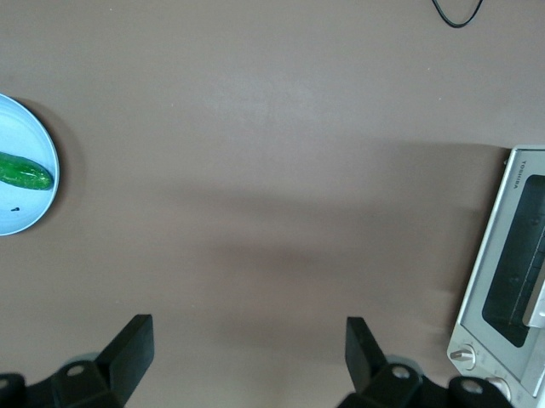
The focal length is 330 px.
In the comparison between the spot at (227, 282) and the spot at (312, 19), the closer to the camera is the spot at (312, 19).
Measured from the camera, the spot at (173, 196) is 53.8 cm away.
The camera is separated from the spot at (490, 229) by 50.7 cm.
